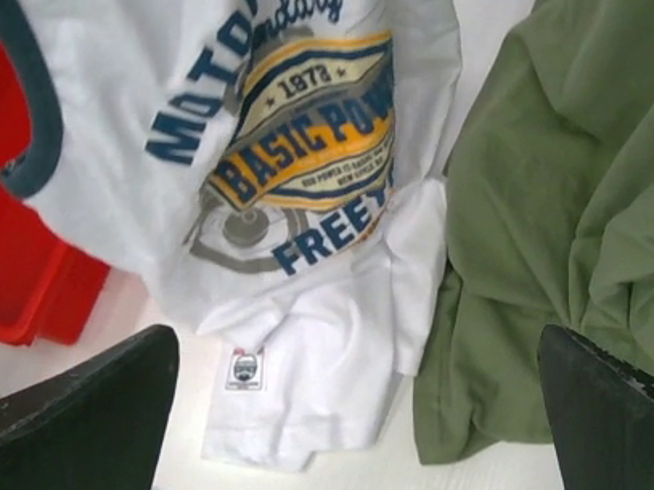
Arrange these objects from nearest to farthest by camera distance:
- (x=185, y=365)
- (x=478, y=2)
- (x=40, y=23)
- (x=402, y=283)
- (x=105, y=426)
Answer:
(x=105, y=426)
(x=40, y=23)
(x=402, y=283)
(x=185, y=365)
(x=478, y=2)

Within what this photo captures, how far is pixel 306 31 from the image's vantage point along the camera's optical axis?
1.183 feet

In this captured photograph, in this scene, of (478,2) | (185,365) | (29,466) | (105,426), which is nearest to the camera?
(29,466)

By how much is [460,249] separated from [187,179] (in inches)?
8.27

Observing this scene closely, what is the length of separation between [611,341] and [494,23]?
33.6 centimetres

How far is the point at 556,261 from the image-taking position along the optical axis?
1.424 feet

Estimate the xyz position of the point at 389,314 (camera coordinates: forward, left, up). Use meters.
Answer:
(0.481, -0.049, -0.053)

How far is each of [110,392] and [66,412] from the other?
0.050 ft

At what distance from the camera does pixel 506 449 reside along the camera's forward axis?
1.427ft

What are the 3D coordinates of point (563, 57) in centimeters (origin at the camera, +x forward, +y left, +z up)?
(43.5, -16.7, 13.3)

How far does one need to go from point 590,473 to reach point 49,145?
12.01 inches

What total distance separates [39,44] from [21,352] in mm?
405

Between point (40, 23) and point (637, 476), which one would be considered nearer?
point (637, 476)

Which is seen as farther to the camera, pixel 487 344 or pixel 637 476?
pixel 487 344

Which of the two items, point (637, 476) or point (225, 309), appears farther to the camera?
point (225, 309)

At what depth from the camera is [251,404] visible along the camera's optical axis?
1.687 ft

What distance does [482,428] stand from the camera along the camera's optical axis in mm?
436

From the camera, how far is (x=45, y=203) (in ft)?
1.18

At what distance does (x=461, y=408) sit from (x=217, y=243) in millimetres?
210

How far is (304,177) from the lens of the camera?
1.401ft

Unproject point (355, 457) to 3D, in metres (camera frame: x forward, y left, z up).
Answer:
(0.470, -0.022, -0.159)

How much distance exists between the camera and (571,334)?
130mm

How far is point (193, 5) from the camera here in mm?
316
